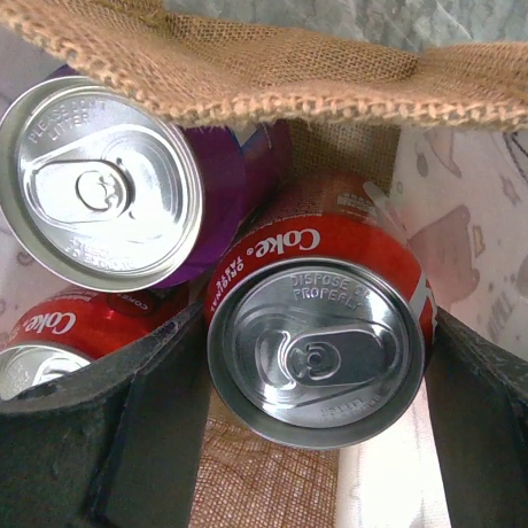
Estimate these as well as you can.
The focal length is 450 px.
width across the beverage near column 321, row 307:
6.3 cm
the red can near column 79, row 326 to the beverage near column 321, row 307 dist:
7.0 cm
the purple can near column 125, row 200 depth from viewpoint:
11.0 cm
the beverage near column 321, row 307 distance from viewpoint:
11.0 cm
